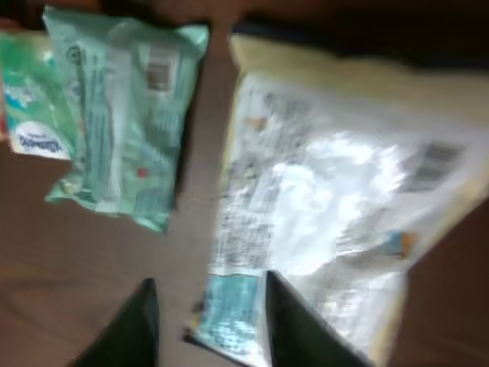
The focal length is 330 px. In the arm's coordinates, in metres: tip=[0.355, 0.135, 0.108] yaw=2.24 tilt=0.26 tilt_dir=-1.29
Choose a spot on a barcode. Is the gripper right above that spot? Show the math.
Barcode: pixel (435, 158)
Where the gripper would land: (243, 194)
Gap right in the picture ≈ 0.084 m
Gap up in the picture ≈ 0.027 m
Picture right, in the arm's axes = (cos(yaw), sin(yaw)) = (cos(2.24), sin(2.24)) = (-0.620, 0.784)
Picture up, in the arm's axes = (-sin(yaw), cos(yaw)) = (-0.784, -0.620)
Move = gap right · picture right + gap up · picture up = 0.084 · (-0.620, 0.784) + 0.027 · (-0.784, -0.620) = (-0.073, 0.049) m
Goal = tip + move = (0.355, 0.135) + (-0.073, 0.049) = (0.282, 0.184) m
Length of the move = √((-0.073)² + 0.049²) = 0.088 m
Lined up (within 0.02 m)? 0.088 ≥ 0.02, so no
